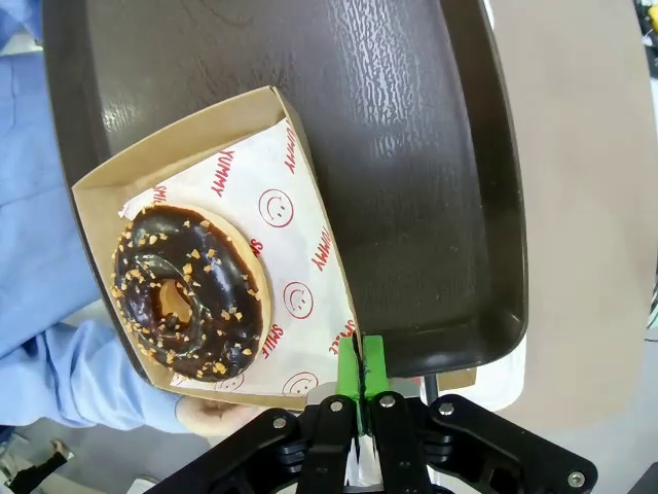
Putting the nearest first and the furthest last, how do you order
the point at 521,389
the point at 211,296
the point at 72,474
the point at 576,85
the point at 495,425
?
the point at 495,425 → the point at 211,296 → the point at 576,85 → the point at 521,389 → the point at 72,474

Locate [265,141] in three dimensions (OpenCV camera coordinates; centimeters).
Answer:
(-2.7, -5.6, 17.7)

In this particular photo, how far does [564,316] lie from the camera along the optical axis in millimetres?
493

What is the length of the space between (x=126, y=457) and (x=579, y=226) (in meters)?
2.893

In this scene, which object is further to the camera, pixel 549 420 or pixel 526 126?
pixel 549 420

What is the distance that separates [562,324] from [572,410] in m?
0.216

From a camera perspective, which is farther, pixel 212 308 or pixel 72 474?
pixel 72 474

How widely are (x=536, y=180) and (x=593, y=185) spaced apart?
0.350ft

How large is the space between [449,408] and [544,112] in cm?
45.7

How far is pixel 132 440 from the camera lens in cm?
210.0

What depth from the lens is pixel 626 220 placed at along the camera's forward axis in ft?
1.442

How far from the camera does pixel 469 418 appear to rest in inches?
3.67

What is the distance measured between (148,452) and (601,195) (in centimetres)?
270.2

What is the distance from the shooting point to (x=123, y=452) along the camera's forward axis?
2159mm

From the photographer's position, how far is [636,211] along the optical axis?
0.434m

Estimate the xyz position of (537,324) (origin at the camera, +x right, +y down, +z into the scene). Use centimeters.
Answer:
(32.9, 10.6, 49.7)

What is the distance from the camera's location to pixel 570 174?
426mm

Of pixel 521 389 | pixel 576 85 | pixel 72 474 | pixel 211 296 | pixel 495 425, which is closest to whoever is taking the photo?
pixel 495 425

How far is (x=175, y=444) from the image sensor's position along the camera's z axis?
6.639ft

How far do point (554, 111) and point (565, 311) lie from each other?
0.300m

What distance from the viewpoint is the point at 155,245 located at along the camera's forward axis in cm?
15.6

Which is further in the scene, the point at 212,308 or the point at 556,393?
the point at 556,393

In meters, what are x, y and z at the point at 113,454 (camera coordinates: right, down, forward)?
(-1.544, 1.482, 2.196)
